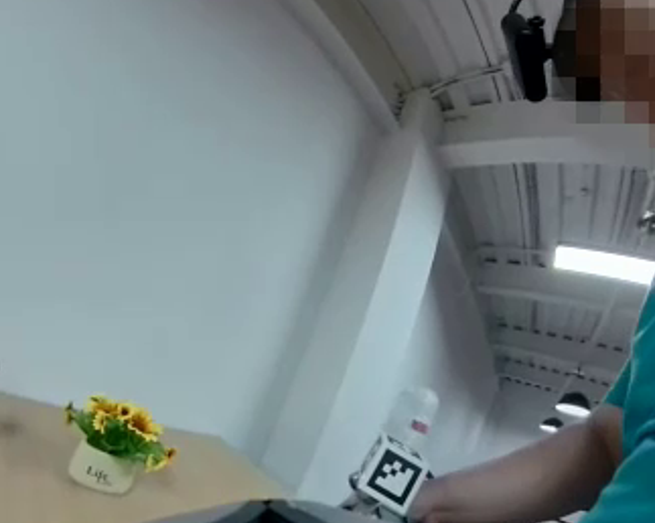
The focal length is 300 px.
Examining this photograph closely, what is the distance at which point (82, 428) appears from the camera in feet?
1.225

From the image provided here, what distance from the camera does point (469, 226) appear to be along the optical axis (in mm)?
2981

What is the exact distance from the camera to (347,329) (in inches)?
52.32

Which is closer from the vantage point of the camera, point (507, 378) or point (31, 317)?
point (31, 317)

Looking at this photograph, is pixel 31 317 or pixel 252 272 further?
pixel 252 272

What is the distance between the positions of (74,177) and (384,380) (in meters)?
1.505

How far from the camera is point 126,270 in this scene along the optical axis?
30.43 inches

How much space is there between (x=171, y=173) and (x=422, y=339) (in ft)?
7.445

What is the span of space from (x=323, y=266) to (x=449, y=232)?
4.848 feet

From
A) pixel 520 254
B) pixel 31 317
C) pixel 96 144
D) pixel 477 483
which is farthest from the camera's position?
pixel 520 254

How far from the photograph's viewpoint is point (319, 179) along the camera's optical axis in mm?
1437

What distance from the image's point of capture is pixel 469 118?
195.4 cm

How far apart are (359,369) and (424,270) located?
75.6 cm

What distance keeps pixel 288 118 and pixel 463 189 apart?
1.860 metres

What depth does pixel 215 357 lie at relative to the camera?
0.997 meters

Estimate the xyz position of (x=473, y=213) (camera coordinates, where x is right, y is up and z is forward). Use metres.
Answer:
(1.312, 0.464, 2.857)

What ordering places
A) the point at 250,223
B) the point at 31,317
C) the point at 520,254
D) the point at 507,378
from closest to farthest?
the point at 31,317
the point at 250,223
the point at 520,254
the point at 507,378

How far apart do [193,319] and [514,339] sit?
4.910 m

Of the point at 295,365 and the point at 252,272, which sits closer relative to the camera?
the point at 252,272

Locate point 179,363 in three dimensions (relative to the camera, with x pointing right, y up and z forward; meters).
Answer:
(-0.483, -0.323, 0.885)

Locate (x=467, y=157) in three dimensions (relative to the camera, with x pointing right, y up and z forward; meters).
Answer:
(0.858, 0.659, 1.940)

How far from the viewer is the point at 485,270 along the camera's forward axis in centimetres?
340.1

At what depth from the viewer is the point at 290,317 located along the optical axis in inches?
50.99
